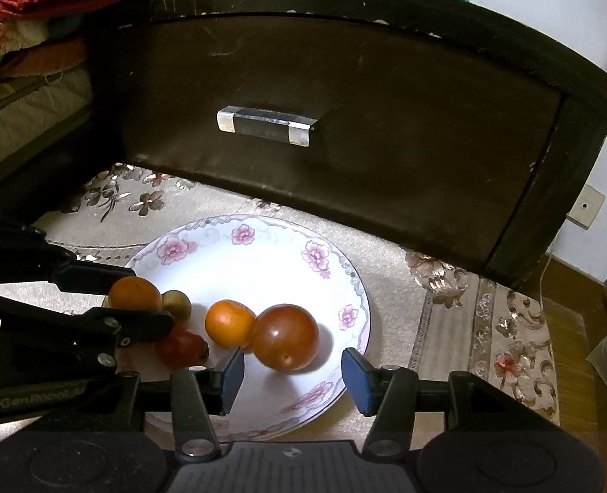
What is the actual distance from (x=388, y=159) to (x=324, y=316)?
13.5cm

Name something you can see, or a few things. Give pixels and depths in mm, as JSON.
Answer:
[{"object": "flowered white plate", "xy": [292, 248], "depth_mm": 252}, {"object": "dark red tomato", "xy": [285, 337], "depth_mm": 170}]

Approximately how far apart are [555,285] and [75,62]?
1019 millimetres

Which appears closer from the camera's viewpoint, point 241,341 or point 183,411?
point 183,411

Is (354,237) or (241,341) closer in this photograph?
(241,341)

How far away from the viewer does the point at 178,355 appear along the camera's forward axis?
0.171 m

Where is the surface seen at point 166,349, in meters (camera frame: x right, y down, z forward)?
(-0.083, 0.061, 0.172)

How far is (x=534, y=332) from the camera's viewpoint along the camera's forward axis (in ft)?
0.726

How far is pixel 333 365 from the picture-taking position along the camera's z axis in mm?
179

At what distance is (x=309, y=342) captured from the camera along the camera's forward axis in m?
0.173

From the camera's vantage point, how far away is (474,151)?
8.29 inches

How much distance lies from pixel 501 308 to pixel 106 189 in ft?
1.469

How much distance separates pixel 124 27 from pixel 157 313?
0.315 meters

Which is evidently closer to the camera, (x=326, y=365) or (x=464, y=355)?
(x=326, y=365)

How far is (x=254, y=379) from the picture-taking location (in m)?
0.183

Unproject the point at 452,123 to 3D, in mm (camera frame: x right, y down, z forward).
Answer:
(110, -94, 206)

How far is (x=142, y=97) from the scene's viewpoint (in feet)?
0.987

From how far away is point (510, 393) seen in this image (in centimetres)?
18.0
